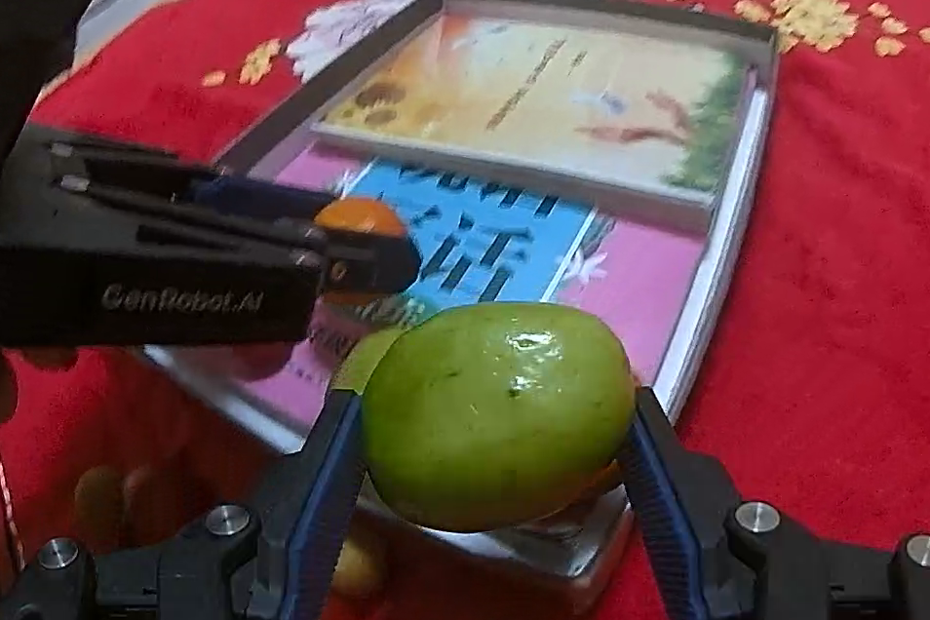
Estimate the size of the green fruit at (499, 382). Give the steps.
True size ~ 3.8 cm
Edges: (499, 303), (499, 526)
Apparent size = 526 - 303 = 223 px
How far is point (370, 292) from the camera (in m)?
0.172
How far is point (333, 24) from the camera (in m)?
0.403
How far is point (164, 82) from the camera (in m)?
0.384
